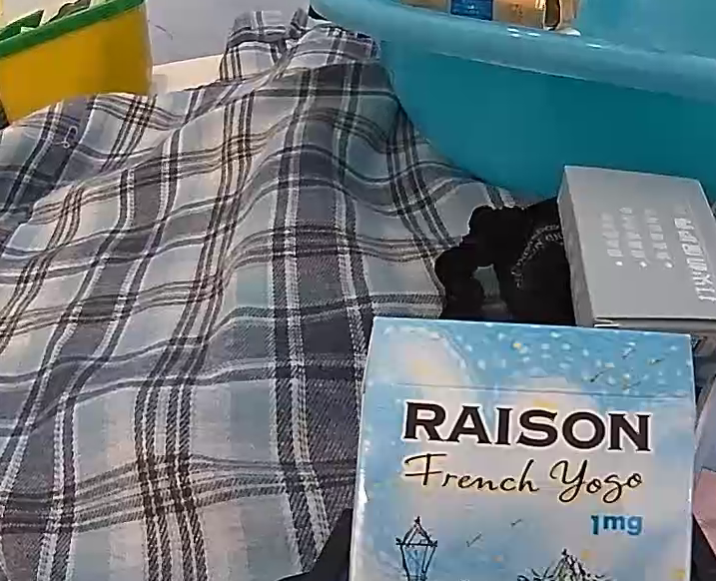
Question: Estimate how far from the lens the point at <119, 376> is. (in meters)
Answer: 0.192 m

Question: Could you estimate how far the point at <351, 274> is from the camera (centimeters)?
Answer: 22.9 cm

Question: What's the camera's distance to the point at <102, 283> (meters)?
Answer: 0.260 m

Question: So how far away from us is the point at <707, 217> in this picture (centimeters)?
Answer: 16.4 cm

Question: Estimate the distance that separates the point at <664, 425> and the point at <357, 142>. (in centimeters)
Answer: 25.2 cm

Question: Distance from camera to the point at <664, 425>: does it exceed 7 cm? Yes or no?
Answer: Yes

